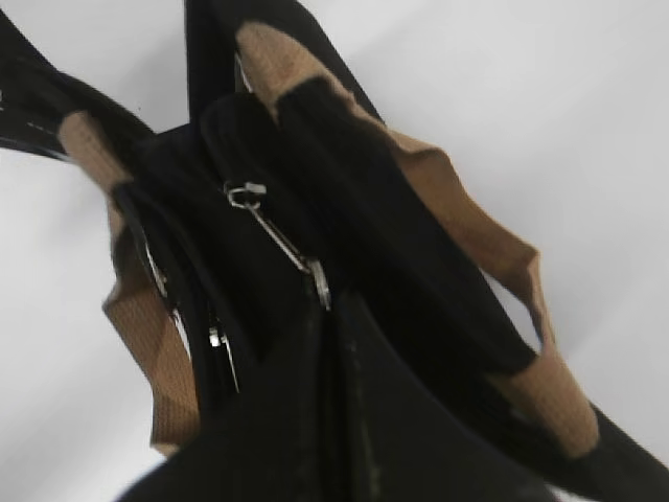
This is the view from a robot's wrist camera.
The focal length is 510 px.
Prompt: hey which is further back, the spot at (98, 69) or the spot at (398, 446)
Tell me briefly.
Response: the spot at (98, 69)

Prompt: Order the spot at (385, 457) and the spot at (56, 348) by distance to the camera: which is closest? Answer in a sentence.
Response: That's the spot at (385, 457).

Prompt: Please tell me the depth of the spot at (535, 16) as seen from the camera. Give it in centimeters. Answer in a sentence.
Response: The spot at (535, 16) sits about 34.7 centimeters away.

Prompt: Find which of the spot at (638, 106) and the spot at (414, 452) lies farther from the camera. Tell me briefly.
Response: The spot at (638, 106), I'd say.

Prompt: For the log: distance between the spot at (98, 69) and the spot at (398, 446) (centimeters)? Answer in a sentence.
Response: It comes to 35.4 centimeters.

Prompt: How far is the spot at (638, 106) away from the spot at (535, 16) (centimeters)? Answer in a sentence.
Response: The distance is about 8.9 centimeters.

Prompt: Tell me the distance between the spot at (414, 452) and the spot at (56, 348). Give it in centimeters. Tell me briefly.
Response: Estimated: 31.6 centimeters.

